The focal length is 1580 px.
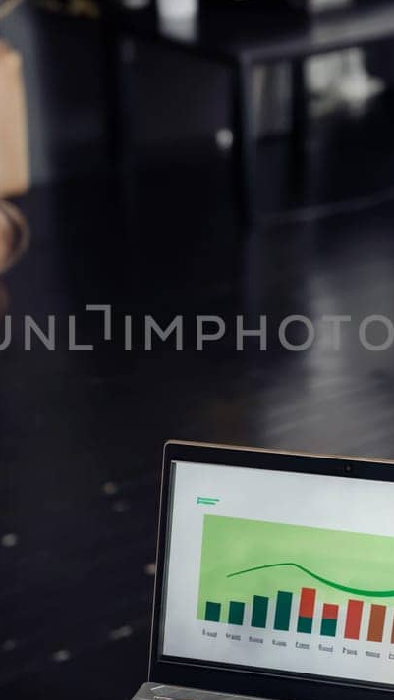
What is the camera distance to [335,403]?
367 centimetres

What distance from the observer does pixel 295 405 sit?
3665 mm

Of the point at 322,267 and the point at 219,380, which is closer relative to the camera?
the point at 219,380

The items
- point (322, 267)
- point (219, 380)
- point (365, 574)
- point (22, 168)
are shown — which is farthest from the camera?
point (22, 168)

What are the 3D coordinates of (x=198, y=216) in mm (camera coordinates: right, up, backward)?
(6, 437, -5151)

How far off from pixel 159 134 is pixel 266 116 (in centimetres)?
48

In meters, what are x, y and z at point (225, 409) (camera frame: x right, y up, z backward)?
(0.07, -0.14, -3.64)

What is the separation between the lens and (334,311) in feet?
14.0

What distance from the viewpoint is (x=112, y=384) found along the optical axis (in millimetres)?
3832

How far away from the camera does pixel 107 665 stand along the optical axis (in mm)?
1422

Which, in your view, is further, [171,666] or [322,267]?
[322,267]

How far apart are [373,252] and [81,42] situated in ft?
5.17

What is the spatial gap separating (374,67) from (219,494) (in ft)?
18.0

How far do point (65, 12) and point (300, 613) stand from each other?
4.49 m

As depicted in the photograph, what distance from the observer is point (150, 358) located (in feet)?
13.1

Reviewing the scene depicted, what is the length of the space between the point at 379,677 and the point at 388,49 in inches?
220

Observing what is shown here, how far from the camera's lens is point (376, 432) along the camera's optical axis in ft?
11.5

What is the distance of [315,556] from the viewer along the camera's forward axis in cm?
129

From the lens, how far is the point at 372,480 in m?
1.28

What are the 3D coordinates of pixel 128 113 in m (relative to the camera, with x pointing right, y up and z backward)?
(-0.25, 0.86, -5.70)

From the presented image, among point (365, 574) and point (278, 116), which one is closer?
point (365, 574)

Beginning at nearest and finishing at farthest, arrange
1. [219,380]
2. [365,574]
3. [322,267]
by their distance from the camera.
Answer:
1. [365,574]
2. [219,380]
3. [322,267]

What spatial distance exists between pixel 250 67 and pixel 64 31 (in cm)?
116
